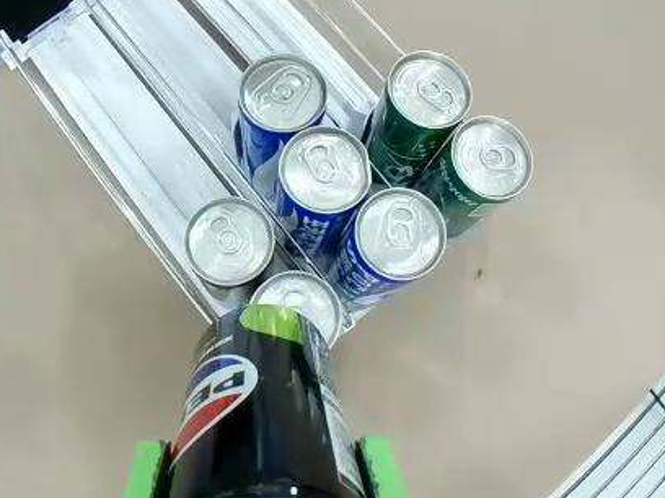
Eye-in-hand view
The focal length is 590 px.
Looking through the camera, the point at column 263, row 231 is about 33 centimetres away.
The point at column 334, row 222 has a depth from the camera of 33 centimetres.
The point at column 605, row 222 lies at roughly 49 centimetres from the camera.
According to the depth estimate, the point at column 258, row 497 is 10 centimetres from the camera.
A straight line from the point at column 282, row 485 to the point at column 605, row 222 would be 47 centimetres long.
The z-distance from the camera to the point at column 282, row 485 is 11 centimetres.
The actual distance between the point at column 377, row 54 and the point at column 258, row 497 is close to 45 centimetres.
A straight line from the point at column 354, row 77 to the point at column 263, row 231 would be 21 centimetres long.
